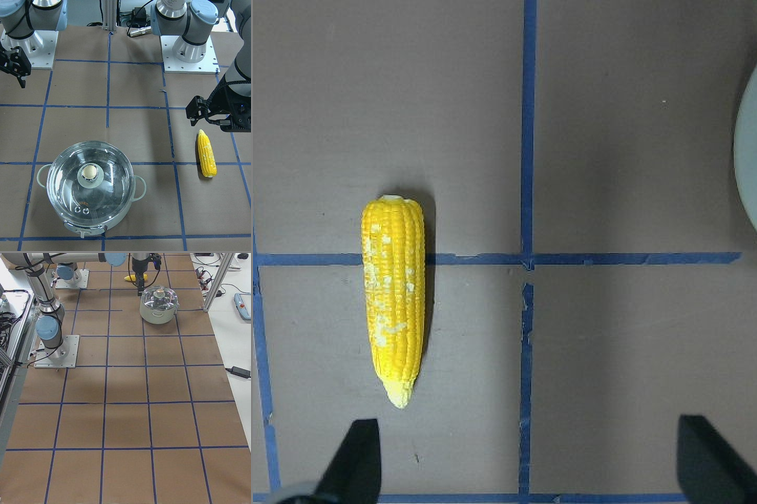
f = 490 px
tool tip to the corn at pixel (394, 305) along axis (centimetres) = 23.2
side shift to align with the corn at pixel (394, 305) (centimetres; positive means right) = -8.7
